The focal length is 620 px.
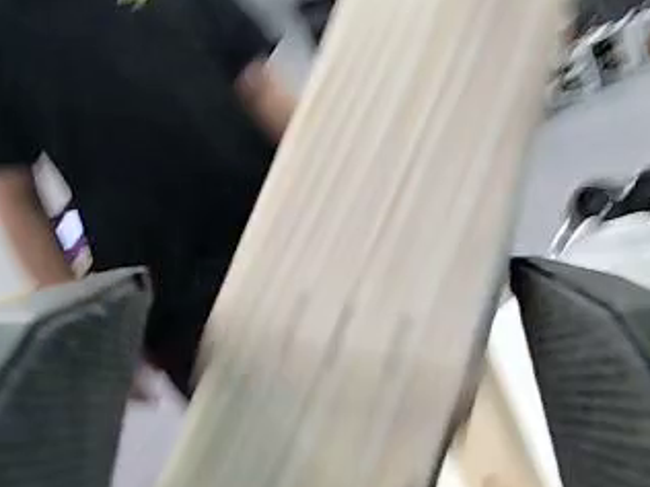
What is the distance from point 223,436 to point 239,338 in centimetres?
1.7

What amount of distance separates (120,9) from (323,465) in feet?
3.082

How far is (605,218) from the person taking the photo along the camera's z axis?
2.598 feet

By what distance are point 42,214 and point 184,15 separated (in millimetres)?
366

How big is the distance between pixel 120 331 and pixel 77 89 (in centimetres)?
89.1

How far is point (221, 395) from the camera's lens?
103mm

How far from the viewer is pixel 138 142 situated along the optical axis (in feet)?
2.943

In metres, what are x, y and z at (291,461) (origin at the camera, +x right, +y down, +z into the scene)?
(-0.005, 0.035, 0.098)

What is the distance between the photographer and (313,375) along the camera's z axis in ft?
0.336

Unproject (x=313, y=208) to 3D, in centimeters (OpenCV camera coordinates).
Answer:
(-0.2, -0.6, 11.5)

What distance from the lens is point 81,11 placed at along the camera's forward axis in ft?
2.920

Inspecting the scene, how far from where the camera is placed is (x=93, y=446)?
0.259 ft

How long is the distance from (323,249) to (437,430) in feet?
0.118

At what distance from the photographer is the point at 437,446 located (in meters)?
0.094

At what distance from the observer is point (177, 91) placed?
2.988 feet

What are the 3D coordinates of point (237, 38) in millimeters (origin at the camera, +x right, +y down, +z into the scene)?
(-136, -317, 960)

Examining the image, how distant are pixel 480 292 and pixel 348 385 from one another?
0.026m

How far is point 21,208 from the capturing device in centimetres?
89.1
